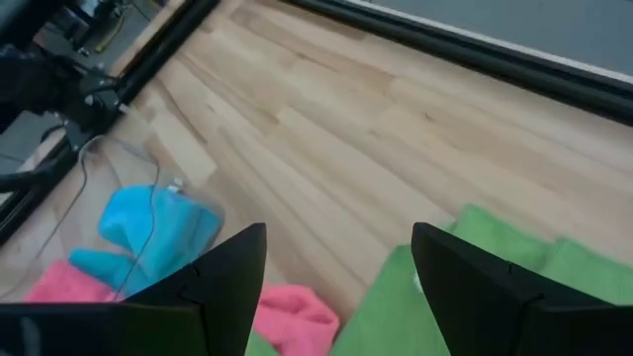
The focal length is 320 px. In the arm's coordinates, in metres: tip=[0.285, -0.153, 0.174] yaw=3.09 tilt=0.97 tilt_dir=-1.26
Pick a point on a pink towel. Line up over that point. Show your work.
Pink towel: pixel (295, 322)
Going straight down, the gripper lands at: (430, 306)
Gap right in the picture ≈ -0.102 m
Gap up in the picture ≈ -0.010 m
Picture right, in the arm's axes = (cos(yaw), sin(yaw)) = (cos(3.09), sin(3.09)) = (-0.999, 0.052)
Picture up, in the arm's axes = (-sin(yaw), cos(yaw)) = (-0.052, -0.999)
Move = gap right · picture right + gap up · picture up = -0.102 · (-0.999, 0.052) + (-0.010) · (-0.052, -0.999) = (0.102, 0.005) m
Goal = tip + move = (0.285, -0.153) + (0.102, 0.005) = (0.387, -0.148) m
Distance to move = √(0.102² + 0.005²) = 0.102 m
Lined up before the move (within 0.02 m)? 0.102 ≥ 0.02, so no
